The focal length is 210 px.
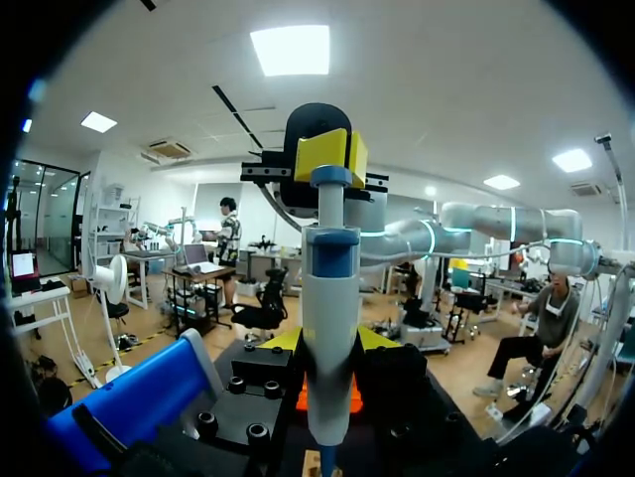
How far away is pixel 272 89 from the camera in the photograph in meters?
1.640

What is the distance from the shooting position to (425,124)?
6.658 ft

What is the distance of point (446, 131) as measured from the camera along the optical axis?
2.039 meters

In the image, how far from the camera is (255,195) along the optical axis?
5248 millimetres

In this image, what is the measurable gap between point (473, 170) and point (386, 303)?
309.8 centimetres

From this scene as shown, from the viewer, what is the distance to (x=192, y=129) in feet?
7.372

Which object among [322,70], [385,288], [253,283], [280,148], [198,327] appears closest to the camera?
[322,70]

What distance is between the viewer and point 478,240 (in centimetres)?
499.6

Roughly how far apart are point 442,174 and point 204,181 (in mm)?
5834

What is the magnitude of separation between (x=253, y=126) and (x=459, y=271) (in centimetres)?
336.3

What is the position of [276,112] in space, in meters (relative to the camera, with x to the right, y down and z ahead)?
(-0.624, -1.648, 2.116)

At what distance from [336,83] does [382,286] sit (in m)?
4.502

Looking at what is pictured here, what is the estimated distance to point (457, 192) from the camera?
4.090 m

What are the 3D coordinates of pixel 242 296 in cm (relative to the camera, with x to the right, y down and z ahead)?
(-152.4, 85.5, 349.2)

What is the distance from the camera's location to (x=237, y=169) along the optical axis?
404.7 centimetres

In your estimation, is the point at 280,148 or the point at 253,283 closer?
the point at 280,148

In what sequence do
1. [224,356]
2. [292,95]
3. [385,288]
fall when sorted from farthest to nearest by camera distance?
[385,288], [292,95], [224,356]

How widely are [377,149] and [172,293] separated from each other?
3815mm

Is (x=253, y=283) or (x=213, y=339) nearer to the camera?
(x=213, y=339)

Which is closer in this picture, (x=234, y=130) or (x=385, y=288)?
(x=234, y=130)

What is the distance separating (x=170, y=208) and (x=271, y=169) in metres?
6.039

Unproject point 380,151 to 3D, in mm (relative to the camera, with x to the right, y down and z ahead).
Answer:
(857, -1581, 3099)

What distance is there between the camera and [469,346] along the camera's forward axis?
2034 mm
